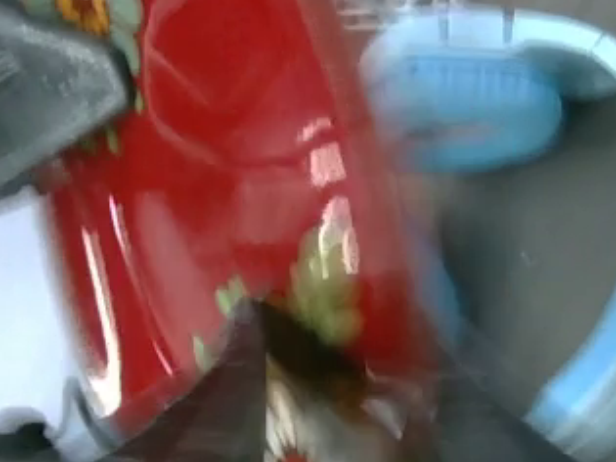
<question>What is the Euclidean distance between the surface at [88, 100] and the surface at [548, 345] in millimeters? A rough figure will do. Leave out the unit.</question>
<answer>213</answer>
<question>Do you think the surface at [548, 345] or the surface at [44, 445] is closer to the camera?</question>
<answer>surface at [548, 345]</answer>
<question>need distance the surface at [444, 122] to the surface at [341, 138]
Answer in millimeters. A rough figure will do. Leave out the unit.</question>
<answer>217</answer>
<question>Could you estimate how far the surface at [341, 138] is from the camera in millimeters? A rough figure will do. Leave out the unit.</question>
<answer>107</answer>
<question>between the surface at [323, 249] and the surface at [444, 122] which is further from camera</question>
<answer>surface at [444, 122]</answer>
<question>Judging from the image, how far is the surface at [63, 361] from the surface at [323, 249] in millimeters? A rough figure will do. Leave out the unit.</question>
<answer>773</answer>
